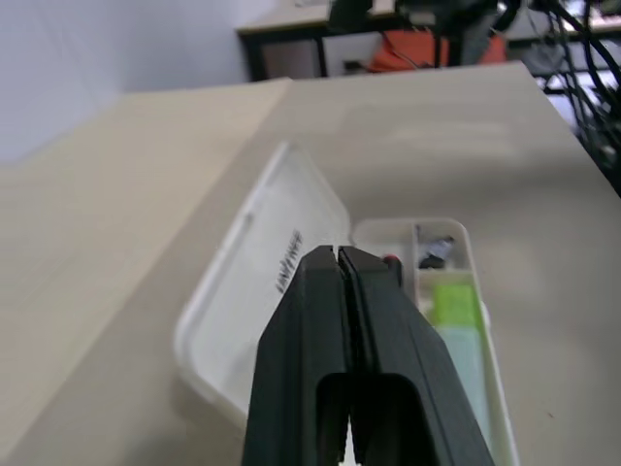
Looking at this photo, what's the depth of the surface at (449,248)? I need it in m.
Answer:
0.295 m
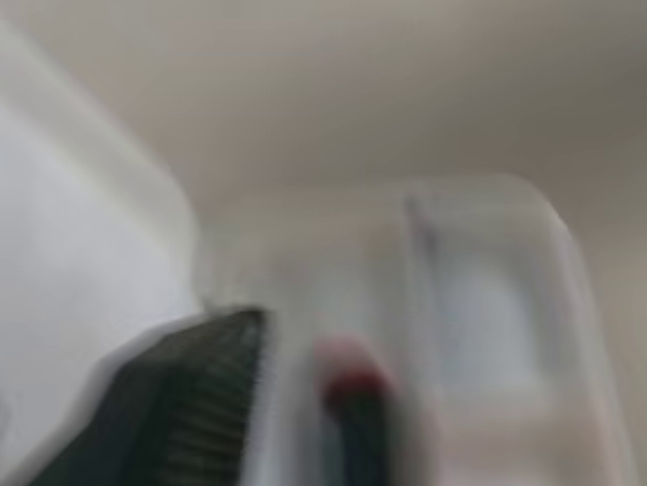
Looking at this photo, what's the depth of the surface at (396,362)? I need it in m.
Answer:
0.202 m
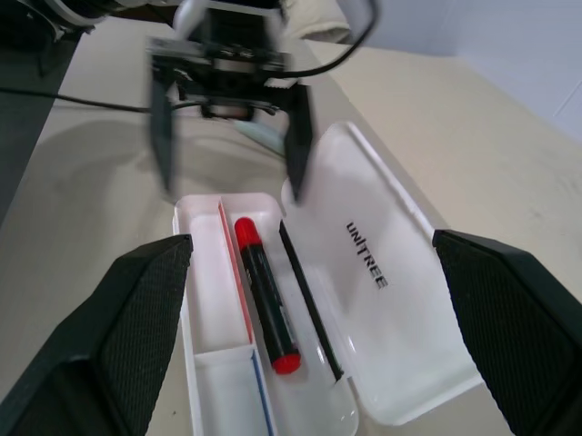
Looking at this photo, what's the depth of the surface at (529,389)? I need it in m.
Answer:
0.064 m
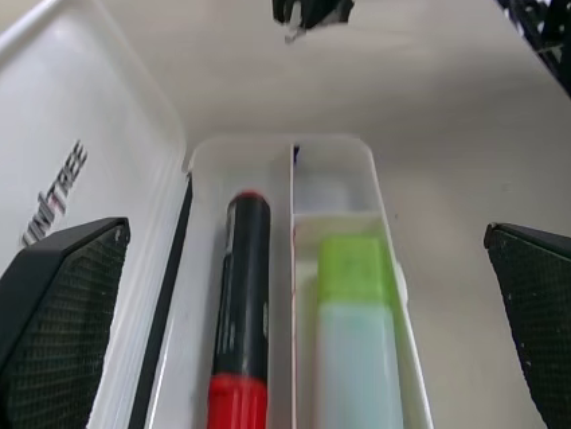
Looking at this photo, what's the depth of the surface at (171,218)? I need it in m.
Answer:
0.236 m
